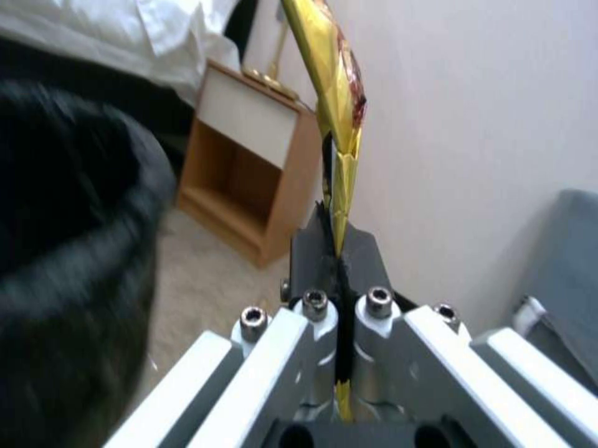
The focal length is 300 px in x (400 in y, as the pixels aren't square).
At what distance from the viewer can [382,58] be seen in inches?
49.24

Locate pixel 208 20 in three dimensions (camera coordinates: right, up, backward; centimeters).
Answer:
(-35.1, 59.8, -116.7)

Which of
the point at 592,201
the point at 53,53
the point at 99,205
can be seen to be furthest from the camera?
the point at 592,201

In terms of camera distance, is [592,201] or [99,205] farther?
[592,201]

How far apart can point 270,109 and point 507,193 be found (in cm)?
89.9

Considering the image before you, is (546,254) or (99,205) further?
(546,254)

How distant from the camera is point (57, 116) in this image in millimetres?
286

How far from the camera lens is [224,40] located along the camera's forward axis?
1285 mm

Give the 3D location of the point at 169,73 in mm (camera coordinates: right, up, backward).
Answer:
(-413, 362, -957)

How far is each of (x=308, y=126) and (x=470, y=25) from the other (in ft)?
2.276

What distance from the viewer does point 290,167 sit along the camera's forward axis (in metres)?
1.032

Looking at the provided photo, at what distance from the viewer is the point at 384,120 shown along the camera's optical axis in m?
1.259

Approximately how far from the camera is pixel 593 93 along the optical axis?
101.3 centimetres

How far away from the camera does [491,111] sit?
112.2 cm

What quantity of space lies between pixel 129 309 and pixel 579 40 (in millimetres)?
1439

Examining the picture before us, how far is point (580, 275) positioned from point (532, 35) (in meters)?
0.640

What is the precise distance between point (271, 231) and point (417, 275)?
62.2cm

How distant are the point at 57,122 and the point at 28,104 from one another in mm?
23

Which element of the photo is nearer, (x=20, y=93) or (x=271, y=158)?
(x=20, y=93)

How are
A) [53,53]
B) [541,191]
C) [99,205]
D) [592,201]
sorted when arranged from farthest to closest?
[541,191] > [592,201] > [53,53] > [99,205]

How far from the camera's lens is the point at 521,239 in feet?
3.627

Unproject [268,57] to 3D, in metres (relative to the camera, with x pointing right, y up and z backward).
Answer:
(-0.146, 0.591, -1.414)

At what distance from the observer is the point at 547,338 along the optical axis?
0.733 m
